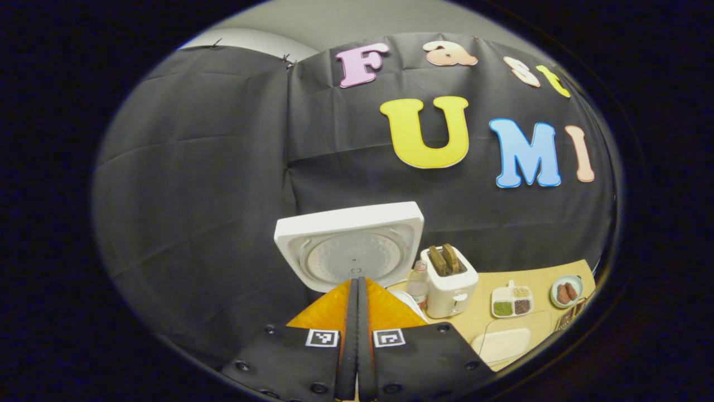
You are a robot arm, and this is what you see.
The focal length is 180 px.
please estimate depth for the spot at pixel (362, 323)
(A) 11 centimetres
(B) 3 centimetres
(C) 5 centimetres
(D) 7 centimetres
(D)
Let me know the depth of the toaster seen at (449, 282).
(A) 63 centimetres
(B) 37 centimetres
(B)
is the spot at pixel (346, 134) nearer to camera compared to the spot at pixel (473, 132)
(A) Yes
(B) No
(B)
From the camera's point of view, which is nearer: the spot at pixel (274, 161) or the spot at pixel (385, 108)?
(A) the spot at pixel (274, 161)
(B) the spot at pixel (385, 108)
(B)
